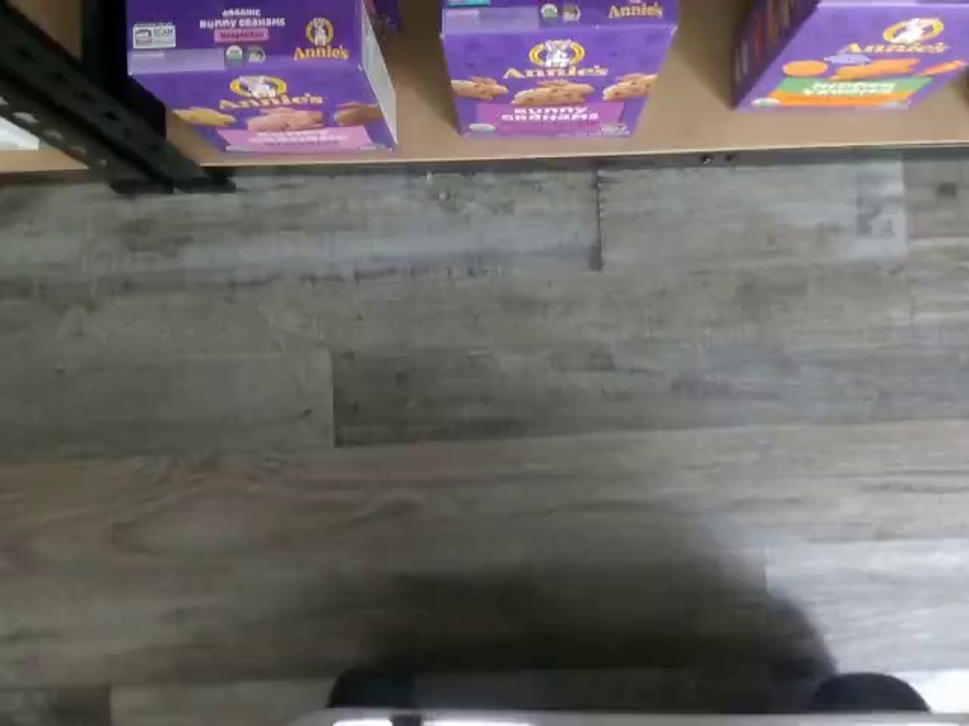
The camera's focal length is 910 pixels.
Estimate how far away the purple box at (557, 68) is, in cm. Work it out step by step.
Physical size: about 13.7 cm
Opposite edges: (448, 68), (660, 68)
Apparent size = 660 - 448 = 212 px
Distance = focal length * physical size / apparent size = 910 * 13.7 / 212 = 58.8 cm
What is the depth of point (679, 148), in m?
0.73
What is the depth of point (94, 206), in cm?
81.2
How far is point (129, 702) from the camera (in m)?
0.79
